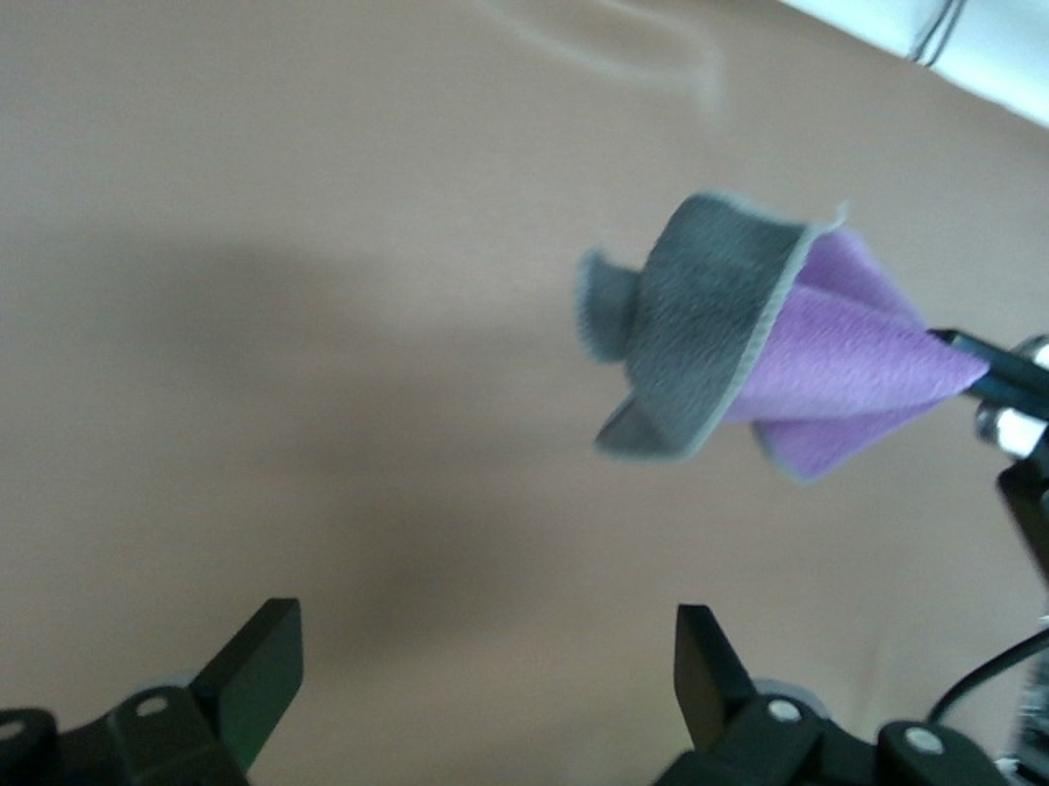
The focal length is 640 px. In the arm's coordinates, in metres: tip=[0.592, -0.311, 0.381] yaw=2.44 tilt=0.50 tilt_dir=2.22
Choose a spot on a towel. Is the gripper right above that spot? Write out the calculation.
Towel: pixel (762, 320)
Spot straight below the gripper: (284, 401)
Error right in the picture ≈ 0.105 m
Error up in the picture ≈ 0.077 m
Picture right, in the arm's axes = (cos(yaw), sin(yaw)) = (cos(2.44), sin(2.44)) = (-0.764, 0.645)
Picture up, in the arm's axes = (-sin(yaw), cos(yaw)) = (-0.645, -0.764)
Move = error right × picture right + error up × picture up = 0.105 × (-0.764, 0.645) + 0.077 × (-0.645, -0.764) = (-0.130, 0.009) m
Goal = tip + move = (0.592, -0.311) + (-0.130, 0.009) = (0.462, -0.302) m
Distance to move = √((-0.130)² + 0.009²) = 0.130 m
Lined up (within 0.02 m)? 0.130 ≥ 0.02, so no
